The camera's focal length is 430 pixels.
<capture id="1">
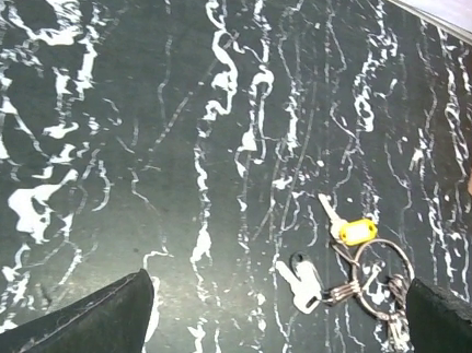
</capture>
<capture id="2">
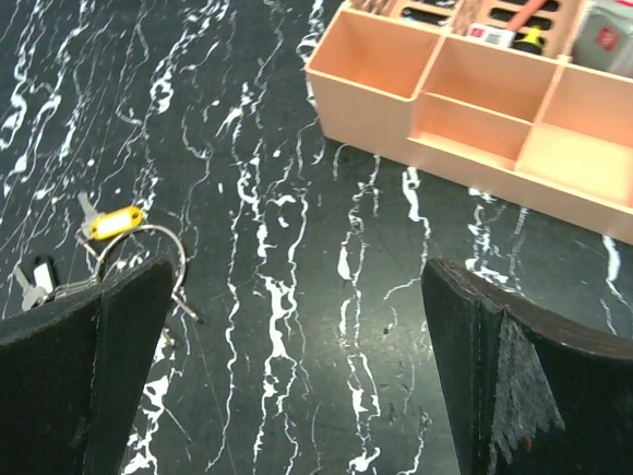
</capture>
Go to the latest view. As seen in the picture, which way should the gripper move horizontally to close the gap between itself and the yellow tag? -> left
